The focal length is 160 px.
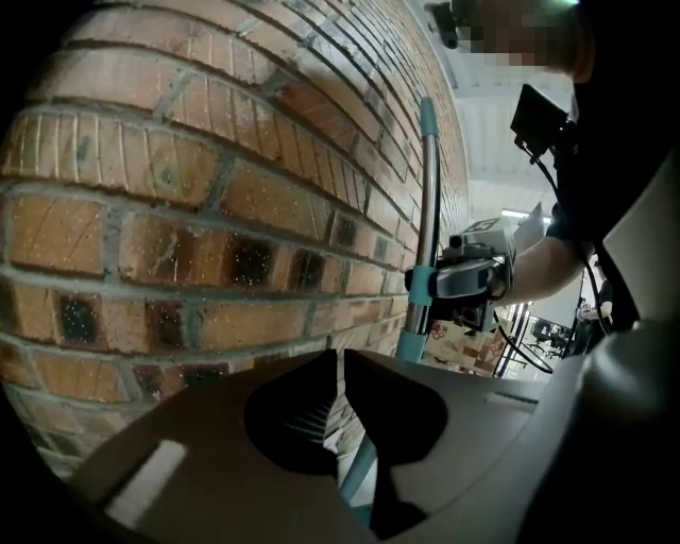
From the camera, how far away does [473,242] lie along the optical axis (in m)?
0.187

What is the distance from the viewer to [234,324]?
0.129m

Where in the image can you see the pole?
[426,214]

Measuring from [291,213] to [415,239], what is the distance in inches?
14.83

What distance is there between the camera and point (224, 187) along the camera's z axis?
0.333ft

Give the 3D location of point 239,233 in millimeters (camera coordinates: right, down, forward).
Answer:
(-84, -32, 119)

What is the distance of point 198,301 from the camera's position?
10.4 centimetres

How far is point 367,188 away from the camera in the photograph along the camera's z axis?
0.223m

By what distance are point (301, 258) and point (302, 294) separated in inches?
1.66

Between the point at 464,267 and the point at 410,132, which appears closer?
the point at 464,267

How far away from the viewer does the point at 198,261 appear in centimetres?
9.9

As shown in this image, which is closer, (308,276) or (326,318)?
(308,276)

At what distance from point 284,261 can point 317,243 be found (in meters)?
0.045

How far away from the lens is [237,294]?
0.127 metres

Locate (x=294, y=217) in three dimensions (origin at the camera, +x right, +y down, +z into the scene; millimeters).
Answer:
(-46, -54, 153)

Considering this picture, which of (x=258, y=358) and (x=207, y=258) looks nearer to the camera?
(x=207, y=258)

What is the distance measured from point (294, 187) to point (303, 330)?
6.52 inches

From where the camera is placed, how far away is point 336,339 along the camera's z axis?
247 mm
